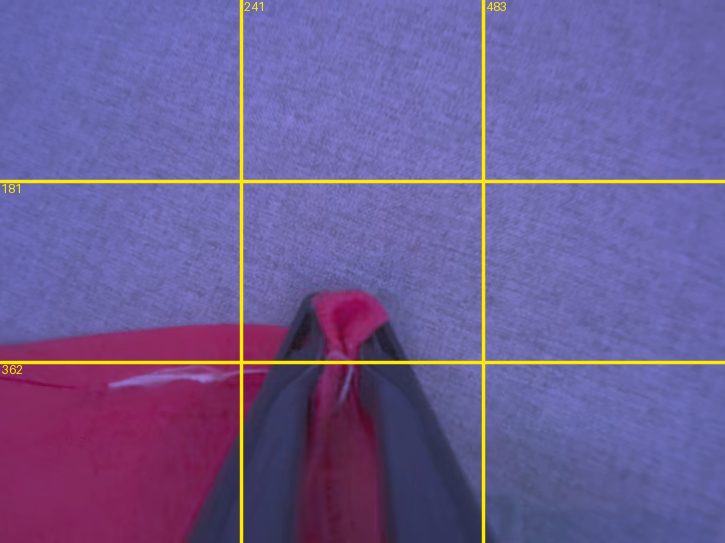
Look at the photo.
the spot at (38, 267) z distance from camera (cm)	9.5
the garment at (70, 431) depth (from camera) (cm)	9.1
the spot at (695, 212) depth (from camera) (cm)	9.2
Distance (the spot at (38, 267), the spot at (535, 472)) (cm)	14.1
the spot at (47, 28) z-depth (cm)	9.7
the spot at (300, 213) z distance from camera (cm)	9.2
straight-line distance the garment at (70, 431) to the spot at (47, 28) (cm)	11.7
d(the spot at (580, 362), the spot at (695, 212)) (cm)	4.5
